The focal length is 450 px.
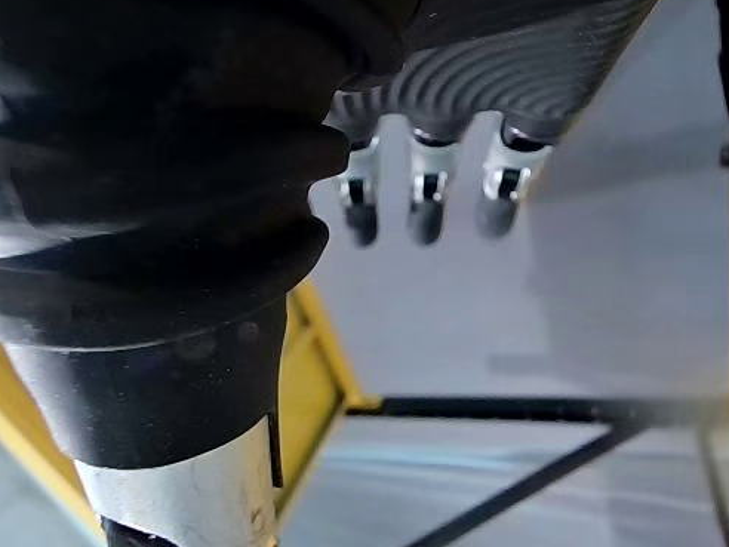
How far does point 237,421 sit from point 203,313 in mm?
27

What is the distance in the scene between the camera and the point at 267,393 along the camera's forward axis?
8.5cm

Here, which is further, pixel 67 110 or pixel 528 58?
pixel 528 58

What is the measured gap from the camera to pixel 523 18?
0.079m

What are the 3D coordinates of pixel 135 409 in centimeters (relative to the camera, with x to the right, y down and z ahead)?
(-3.8, 2.3, 7.3)

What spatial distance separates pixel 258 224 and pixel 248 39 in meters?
0.026

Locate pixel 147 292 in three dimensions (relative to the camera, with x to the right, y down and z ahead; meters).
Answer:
(-0.030, 0.003, 0.063)

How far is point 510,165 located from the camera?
159 millimetres

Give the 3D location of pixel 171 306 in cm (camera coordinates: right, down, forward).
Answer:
(-2.8, 0.5, 6.3)

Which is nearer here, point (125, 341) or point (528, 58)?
point (125, 341)

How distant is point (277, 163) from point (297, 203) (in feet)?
0.047

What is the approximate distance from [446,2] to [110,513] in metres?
0.107

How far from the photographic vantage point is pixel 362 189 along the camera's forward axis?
179 millimetres

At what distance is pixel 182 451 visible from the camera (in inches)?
3.08

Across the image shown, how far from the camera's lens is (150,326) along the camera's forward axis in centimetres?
6.2

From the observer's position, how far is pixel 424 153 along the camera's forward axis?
16.9cm

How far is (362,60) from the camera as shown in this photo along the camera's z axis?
0.068 metres

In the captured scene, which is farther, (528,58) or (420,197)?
(420,197)

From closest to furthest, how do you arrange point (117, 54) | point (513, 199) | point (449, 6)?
point (117, 54)
point (449, 6)
point (513, 199)

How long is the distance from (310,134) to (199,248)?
2.4cm

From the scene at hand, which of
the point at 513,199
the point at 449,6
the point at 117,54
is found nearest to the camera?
the point at 117,54

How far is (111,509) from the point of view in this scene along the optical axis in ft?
0.266

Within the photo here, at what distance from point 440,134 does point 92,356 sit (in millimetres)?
120
